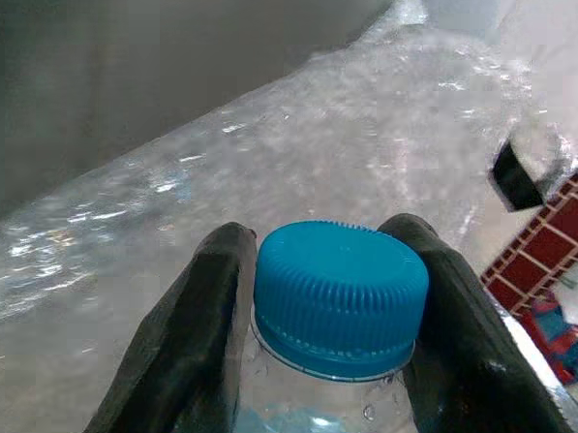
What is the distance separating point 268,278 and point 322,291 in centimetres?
1.2

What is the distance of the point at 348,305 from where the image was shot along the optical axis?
6.4cm

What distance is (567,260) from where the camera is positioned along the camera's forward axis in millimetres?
580

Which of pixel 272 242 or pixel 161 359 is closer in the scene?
pixel 161 359

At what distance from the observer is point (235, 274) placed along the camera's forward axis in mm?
72

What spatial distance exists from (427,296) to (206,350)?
0.040 metres

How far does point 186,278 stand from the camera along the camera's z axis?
0.235 ft

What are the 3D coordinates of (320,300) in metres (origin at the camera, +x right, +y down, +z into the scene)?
(0.005, 0.014, 0.065)

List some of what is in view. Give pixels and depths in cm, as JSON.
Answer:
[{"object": "blue cap", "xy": [342, 293], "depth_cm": 6.4}]

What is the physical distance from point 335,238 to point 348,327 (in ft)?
0.069

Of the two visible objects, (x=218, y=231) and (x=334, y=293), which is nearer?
(x=334, y=293)

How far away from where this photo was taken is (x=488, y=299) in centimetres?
6.9

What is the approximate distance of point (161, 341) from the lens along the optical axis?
0.061 metres

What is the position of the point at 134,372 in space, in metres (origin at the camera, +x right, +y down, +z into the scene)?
(-0.024, 0.024, 0.059)

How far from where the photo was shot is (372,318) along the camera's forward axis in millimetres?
64

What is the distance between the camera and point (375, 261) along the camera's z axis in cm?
7.2
